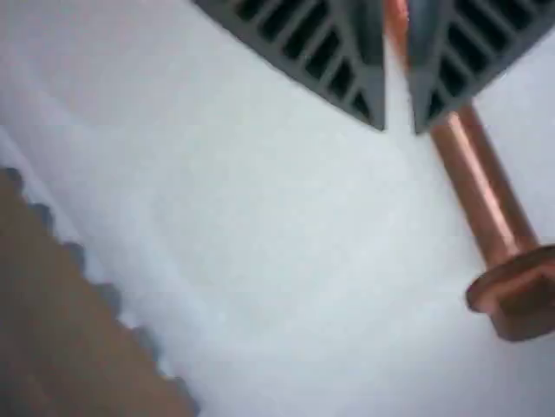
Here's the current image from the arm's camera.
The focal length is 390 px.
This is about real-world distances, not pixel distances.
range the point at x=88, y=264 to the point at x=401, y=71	149 mm.
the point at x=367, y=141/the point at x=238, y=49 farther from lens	The point at x=367, y=141.
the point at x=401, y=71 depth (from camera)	163 mm.
